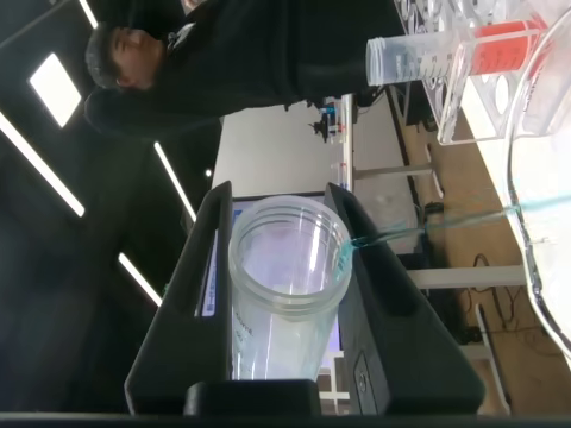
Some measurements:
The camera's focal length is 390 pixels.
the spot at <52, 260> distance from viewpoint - 3.50 m
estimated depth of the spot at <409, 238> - 3.55 m
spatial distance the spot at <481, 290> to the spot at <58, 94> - 3.82 m
